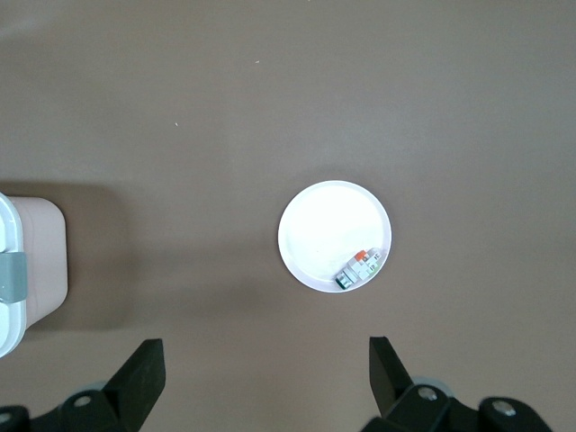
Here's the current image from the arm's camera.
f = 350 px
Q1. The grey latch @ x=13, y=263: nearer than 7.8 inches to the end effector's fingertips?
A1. No.

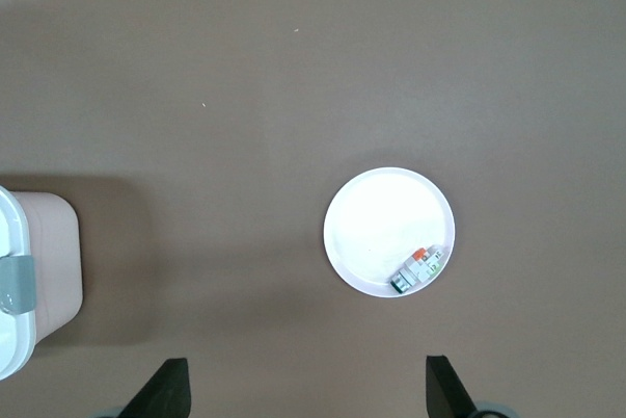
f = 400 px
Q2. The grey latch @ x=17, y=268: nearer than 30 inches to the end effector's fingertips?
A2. Yes.

